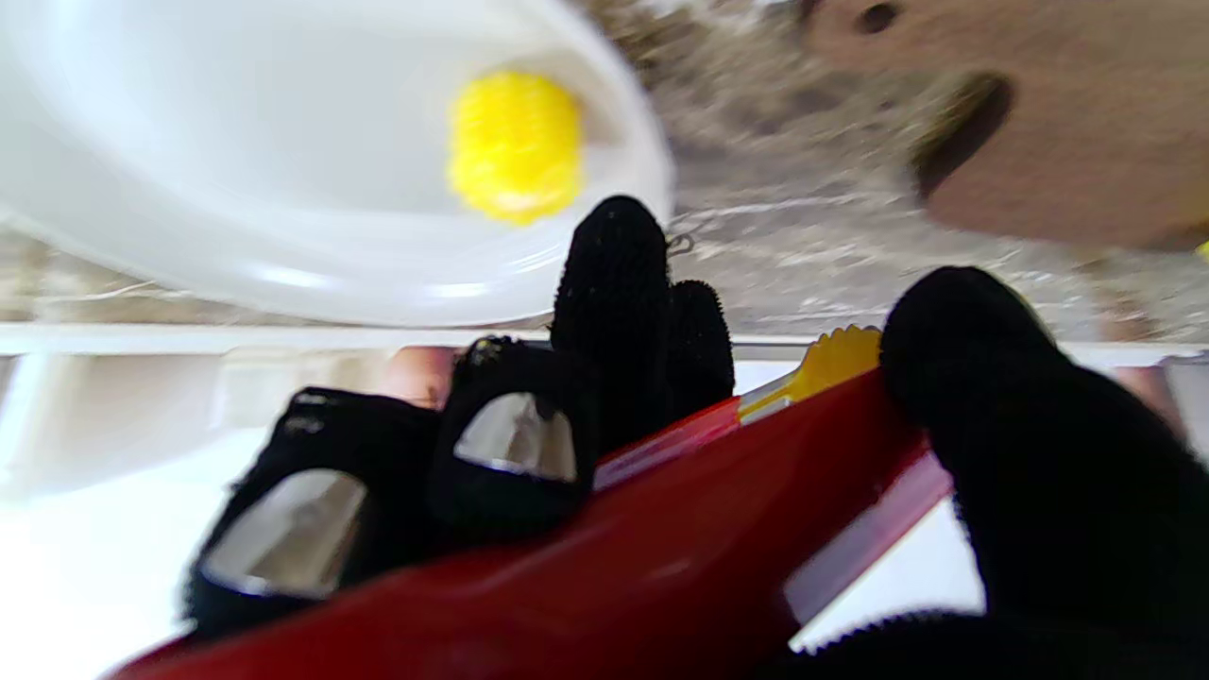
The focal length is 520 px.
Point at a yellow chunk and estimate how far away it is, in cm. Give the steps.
Location: (514, 163)
Edges: (510, 222), (523, 73)
Apparent span = √((523 − 510)² + (222 − 73)²) = 150 px
Actual span ≈ 4.6 cm
Distance = focal length × actual span / apparent span = 520 × 4.6 / 150 = 15.9 cm
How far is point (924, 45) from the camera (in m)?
0.15
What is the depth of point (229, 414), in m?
0.51
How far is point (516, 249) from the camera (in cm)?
27.0
